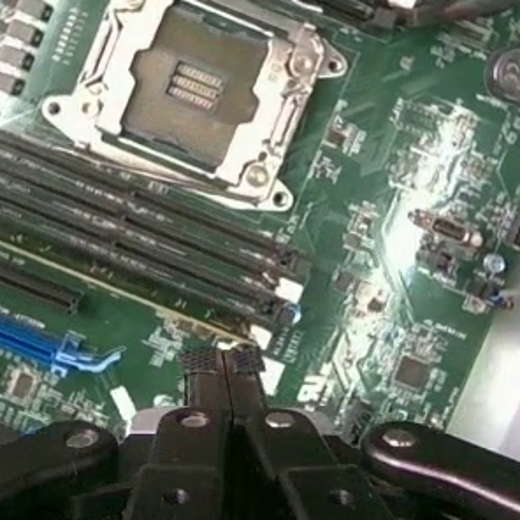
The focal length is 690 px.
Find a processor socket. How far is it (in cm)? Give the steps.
Position in the image: (195, 83)
Endpoints: (94, 42), (298, 123)
Size in the image = √((298 − 94)² + (123 − 42)²) = 219 px
True size ≈ 8.4 cm
Distance = focal length × true size / size in the image = 690 × 8.4 / 219 = 26.5 cm
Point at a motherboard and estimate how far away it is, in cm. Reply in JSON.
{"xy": [125, 116], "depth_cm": 26.7}
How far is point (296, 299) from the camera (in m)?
0.253
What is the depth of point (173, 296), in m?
0.261
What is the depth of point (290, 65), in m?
0.262
